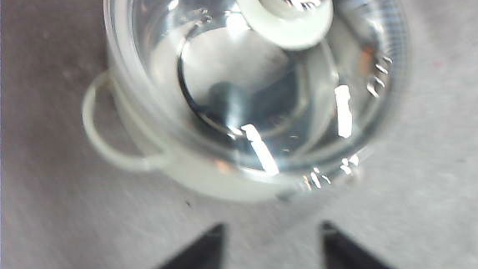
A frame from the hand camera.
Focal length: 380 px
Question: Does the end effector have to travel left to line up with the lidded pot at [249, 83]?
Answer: Yep.

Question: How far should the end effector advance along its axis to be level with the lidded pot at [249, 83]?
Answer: ~12 inches.

